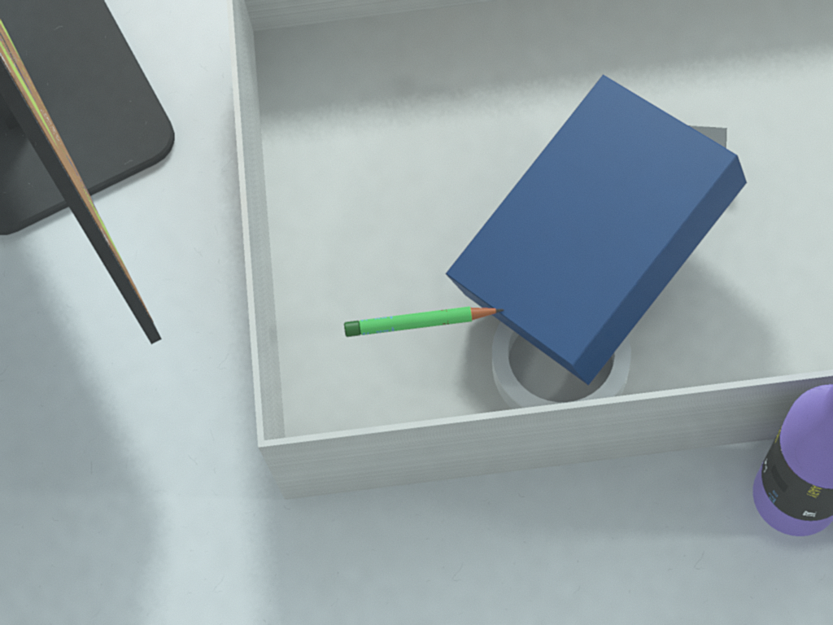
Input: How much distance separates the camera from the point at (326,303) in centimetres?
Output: 110.1
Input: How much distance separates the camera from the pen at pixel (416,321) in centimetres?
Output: 100.4
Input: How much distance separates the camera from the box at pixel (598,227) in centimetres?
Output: 100.6
